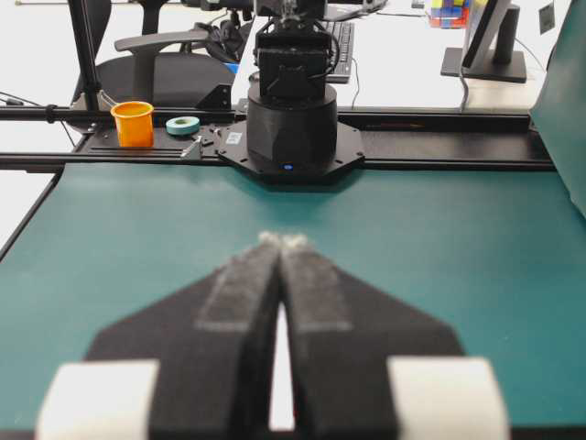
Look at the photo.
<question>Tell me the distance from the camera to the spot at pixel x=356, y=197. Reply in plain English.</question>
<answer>Roughly 29.4 inches from the viewpoint.</answer>
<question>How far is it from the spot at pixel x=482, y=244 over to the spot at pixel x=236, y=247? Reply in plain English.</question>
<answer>The distance is about 10.8 inches.</answer>
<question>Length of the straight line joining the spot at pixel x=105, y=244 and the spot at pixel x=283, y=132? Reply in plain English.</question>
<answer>About 9.9 inches apart.</answer>
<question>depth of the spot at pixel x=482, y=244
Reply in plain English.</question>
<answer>The camera is 26.3 inches from the spot at pixel x=482, y=244.</answer>
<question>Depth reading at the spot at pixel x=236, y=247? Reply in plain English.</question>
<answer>About 25.6 inches from the camera.</answer>
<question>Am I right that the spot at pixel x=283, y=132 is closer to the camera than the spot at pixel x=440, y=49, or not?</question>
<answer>Yes.</answer>
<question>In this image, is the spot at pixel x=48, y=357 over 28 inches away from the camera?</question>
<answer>No.</answer>
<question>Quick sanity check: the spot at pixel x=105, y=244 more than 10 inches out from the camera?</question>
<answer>Yes.</answer>
